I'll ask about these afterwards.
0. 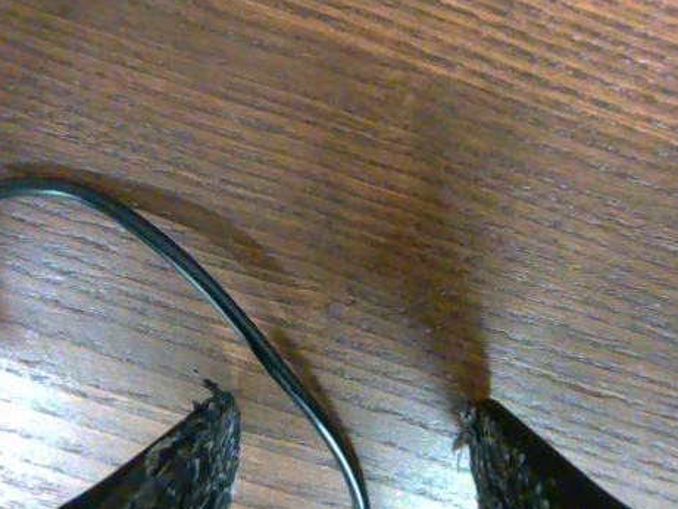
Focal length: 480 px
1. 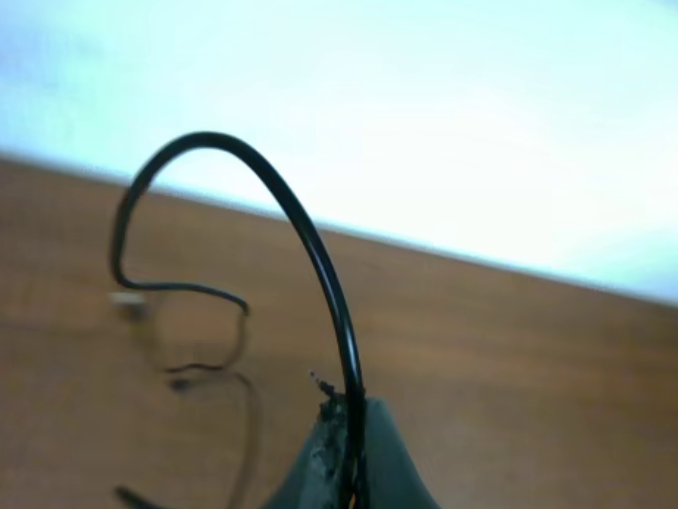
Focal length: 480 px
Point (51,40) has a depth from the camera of 337 millimeters.
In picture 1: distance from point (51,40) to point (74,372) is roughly 266 millimeters
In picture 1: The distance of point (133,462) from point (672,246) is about 602 millimeters.
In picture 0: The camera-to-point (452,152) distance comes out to 84 millimeters.
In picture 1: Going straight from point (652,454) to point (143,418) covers 595 millimeters.
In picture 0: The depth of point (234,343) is 97 millimeters.
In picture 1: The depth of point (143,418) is 425 millimeters.
